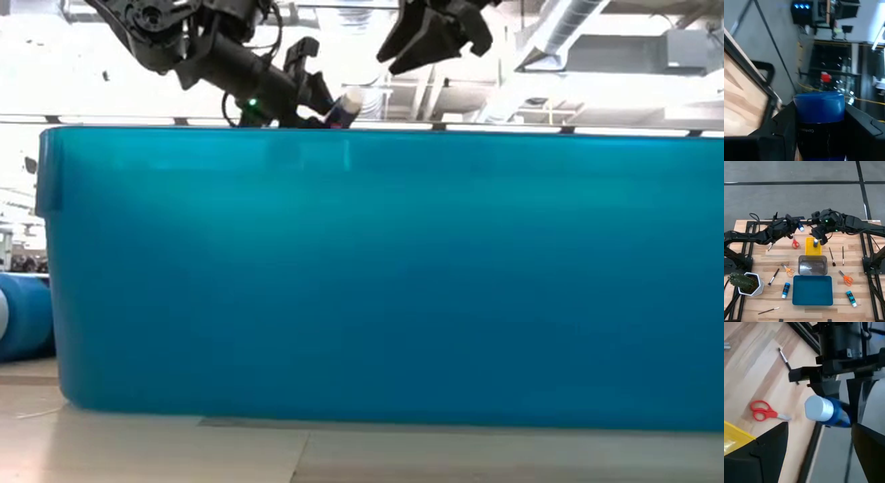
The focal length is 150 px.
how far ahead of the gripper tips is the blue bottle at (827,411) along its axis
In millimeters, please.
Around 44 mm.
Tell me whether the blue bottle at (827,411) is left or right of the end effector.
Right.
